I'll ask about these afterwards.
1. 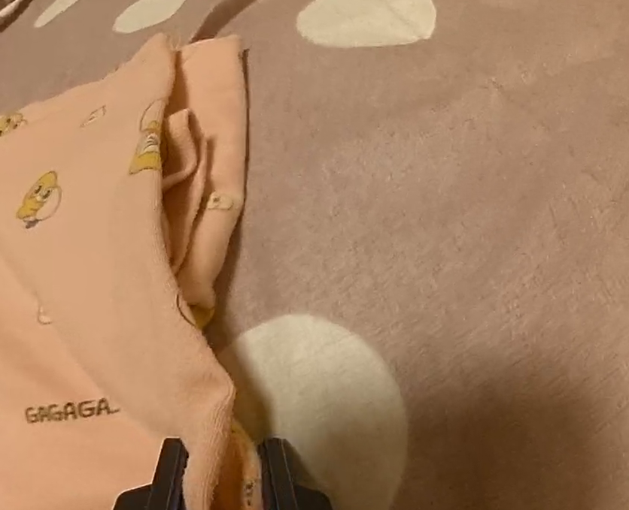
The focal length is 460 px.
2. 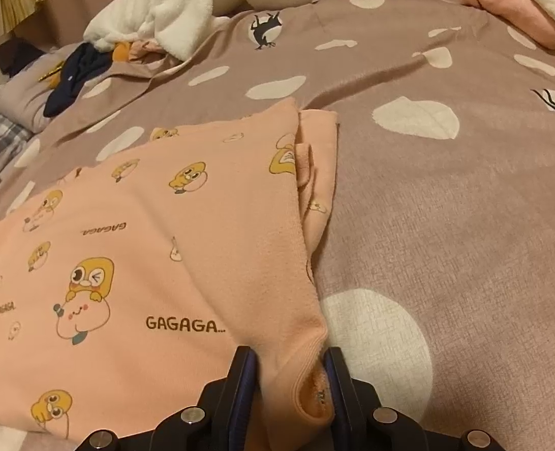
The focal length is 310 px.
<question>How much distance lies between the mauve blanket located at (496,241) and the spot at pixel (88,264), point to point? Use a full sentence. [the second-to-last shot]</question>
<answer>The distance separating the mauve blanket located at (496,241) and the spot at pixel (88,264) is roughly 4.6 inches.</answer>
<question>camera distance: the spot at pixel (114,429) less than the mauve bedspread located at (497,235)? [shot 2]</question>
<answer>Yes.</answer>
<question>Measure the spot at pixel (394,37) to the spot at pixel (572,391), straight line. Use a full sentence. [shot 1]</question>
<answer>Measured in 3D, the distance from the spot at pixel (394,37) to the spot at pixel (572,391) is 5.9 inches.</answer>
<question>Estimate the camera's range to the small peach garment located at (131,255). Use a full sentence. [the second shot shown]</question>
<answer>From the look of it, the small peach garment located at (131,255) is 5.7 inches from the camera.</answer>
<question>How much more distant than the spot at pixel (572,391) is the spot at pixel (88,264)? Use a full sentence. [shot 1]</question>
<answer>The difference in camera distance, the spot at pixel (88,264) minus the spot at pixel (572,391), is 1.2 inches.</answer>
